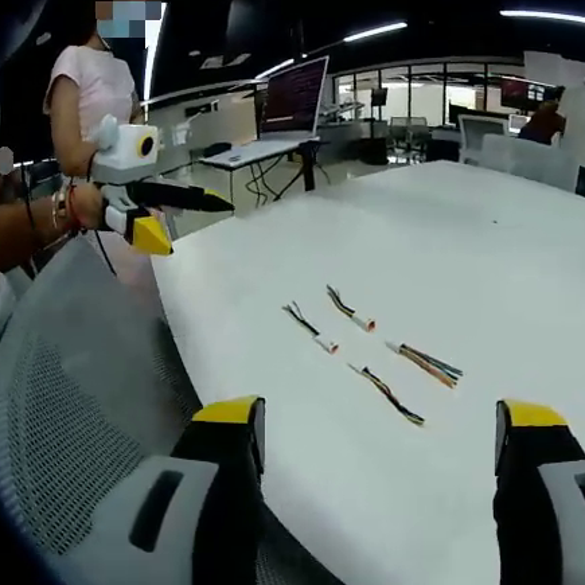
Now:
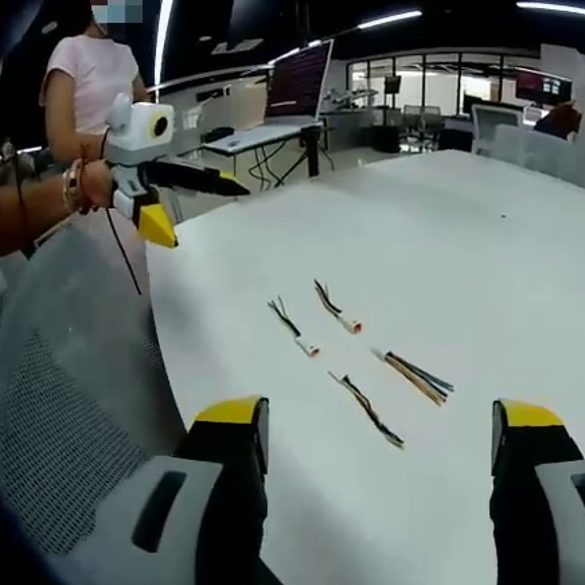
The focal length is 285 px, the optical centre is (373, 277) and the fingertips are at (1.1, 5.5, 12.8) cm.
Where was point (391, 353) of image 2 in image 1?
[404, 346]
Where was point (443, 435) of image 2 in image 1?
[456, 415]
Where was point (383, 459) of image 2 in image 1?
[403, 439]
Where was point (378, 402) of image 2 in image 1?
[397, 388]
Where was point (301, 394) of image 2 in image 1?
[322, 387]
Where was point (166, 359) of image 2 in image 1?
[185, 364]
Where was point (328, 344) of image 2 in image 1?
[345, 341]
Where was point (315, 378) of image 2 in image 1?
[335, 371]
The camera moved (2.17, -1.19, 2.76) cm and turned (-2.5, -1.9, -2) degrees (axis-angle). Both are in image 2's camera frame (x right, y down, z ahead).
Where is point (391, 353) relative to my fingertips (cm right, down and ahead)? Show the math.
Match in image 1: (404, 346)
Lens distortion: small
Corrected for the turn = (404, 346) rotated by (2.5, 1.9, 2) degrees = (411, 334)
Shift in x = 411 − 391 = 20 px
Pixels from centre = 411 − 373 = 38 px
Depth = (focal length × move right − pixels from centre × move ahead) ÷ shift = (285 × 2.17 − 38 × 2.76) ÷ 20 = (618.45 − 104.88) ÷ 20 = 513.57 ÷ 20 = 25.7 cm
Right of the camera ≈ 1.6 cm
Down from the camera ≈ 7.1 cm
From the fingertips = (right, down, depth) − fingertips = (1.6, 7.1, 25.7) − (1.1, 5.5, 12.8) = (0.5, 1.6, 12.9) cm
Would the fingertips close on that exact spot? no
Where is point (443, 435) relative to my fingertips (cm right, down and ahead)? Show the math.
Match in image 1: (456, 415)
Lens distortion: too large to triangulate
Depth ≈ 18.7 cm
Right of the camera ≈ 5.3 cm
Down from the camera ≈ 11.9 cm
From the fingertips = (right, down, depth) − fingertips = (5.3, 11.9, 18.7) − (1.1, 5.5, 12.8) = (4.2, 6.4, 5.9) cm
Would the fingertips close on that exact spot? no
